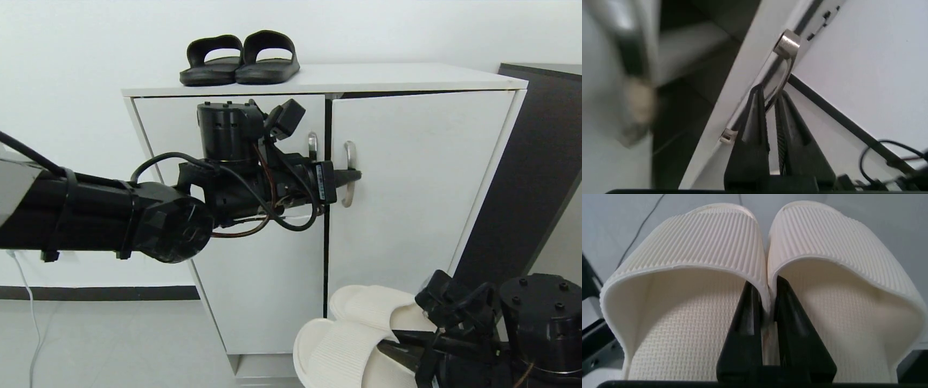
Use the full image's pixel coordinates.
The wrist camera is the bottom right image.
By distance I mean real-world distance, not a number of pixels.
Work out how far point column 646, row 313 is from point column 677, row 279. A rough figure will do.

4 cm

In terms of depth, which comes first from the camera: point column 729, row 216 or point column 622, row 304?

point column 622, row 304

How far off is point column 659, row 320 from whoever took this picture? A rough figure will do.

13 cm

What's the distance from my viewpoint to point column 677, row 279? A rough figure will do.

12 cm

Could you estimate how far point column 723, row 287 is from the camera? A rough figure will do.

13 cm

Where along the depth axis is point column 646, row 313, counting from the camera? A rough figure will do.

13 cm

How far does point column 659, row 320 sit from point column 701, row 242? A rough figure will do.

6 cm

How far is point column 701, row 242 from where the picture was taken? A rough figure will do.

11 cm

